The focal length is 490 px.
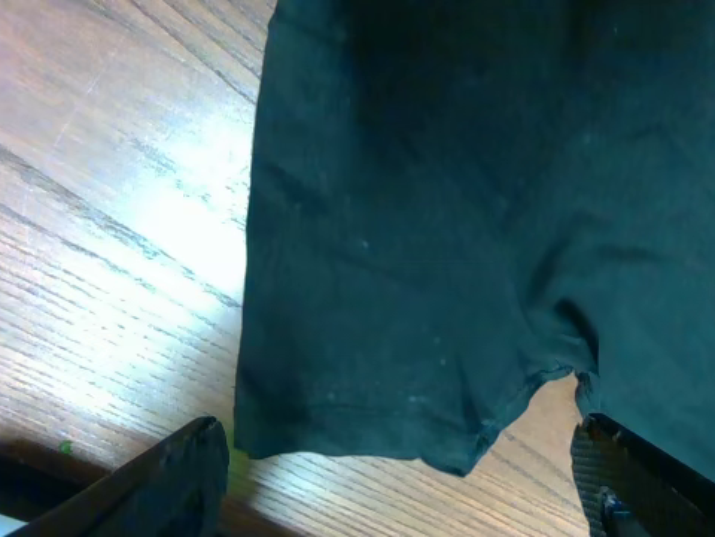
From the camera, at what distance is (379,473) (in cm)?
25.4

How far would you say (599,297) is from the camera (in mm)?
212

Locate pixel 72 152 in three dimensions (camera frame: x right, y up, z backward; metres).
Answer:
(-0.105, 0.043, -0.187)

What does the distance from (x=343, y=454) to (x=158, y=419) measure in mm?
90

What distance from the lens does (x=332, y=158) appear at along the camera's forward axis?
0.188m

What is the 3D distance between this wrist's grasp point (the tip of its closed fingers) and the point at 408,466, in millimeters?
173

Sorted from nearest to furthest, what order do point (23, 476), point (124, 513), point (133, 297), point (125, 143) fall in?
point (124, 513), point (125, 143), point (133, 297), point (23, 476)

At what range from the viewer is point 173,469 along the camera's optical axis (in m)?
0.079

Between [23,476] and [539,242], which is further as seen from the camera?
[23,476]

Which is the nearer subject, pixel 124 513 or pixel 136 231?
pixel 124 513

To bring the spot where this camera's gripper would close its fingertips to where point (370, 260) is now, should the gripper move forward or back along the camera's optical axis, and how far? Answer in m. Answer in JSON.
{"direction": "forward", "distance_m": 0.110}

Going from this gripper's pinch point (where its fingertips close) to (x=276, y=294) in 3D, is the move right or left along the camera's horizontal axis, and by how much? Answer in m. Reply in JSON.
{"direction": "left", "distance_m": 0.042}

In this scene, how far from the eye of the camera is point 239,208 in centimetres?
19.6

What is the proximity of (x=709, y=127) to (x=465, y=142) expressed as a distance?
10.0cm

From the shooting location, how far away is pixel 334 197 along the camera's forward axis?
0.194 meters

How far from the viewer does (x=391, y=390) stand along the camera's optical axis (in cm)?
23.1

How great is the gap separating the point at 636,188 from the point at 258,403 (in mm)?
193

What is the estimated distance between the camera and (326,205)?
19.5 cm

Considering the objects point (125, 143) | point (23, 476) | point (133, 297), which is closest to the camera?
point (125, 143)

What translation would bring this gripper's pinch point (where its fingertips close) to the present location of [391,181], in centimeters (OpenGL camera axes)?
(0.6, 6.8, -9.6)

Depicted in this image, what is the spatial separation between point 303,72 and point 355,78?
1.9 cm

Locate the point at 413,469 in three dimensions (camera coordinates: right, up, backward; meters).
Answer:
(0.030, -0.106, -0.253)

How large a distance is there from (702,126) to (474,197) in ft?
0.313

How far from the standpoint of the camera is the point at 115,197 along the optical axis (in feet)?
0.638

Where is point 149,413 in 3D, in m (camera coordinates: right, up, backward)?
(-0.097, -0.069, -0.237)

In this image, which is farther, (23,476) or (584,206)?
(23,476)

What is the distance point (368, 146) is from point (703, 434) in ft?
0.778
